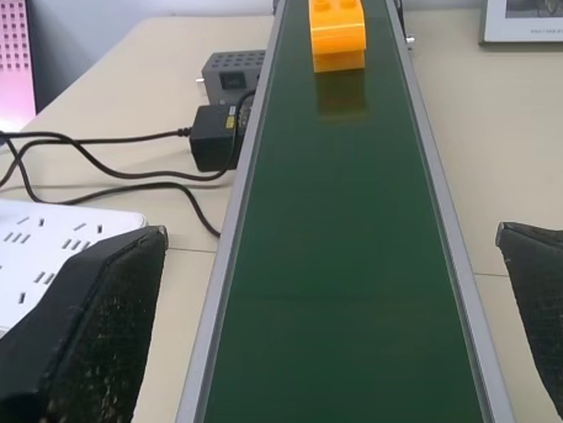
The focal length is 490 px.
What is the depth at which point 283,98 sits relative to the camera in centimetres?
29.8

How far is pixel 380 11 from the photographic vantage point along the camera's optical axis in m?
0.39

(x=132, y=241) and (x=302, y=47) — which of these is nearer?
(x=132, y=241)

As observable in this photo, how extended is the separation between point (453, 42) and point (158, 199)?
34.6 centimetres

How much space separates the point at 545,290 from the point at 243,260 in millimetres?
130

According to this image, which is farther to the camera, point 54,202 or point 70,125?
point 70,125

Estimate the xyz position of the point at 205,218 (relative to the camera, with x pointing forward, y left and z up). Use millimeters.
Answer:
(336, 52, -5)

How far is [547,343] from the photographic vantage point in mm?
82

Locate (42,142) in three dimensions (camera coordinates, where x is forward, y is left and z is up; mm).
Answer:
(432, 211, 61)

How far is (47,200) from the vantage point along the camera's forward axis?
1.256ft

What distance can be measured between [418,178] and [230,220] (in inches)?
3.43

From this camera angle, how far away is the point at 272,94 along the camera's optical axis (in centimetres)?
30.3

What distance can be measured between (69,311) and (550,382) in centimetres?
7.7

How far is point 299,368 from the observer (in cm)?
15.6

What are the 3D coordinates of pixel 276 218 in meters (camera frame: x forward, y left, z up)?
(0.213, 0.002, -0.003)

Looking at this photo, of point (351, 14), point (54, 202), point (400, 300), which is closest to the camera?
point (400, 300)

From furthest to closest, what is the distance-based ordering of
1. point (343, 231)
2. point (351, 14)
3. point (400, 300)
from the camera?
point (351, 14) > point (343, 231) > point (400, 300)

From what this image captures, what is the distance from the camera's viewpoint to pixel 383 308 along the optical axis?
6.65 inches

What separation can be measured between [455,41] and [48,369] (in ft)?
1.73

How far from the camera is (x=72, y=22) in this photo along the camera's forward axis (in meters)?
0.75

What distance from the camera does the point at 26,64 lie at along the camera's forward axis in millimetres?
786

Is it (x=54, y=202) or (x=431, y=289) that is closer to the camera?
(x=431, y=289)

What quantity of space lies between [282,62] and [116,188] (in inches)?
6.36
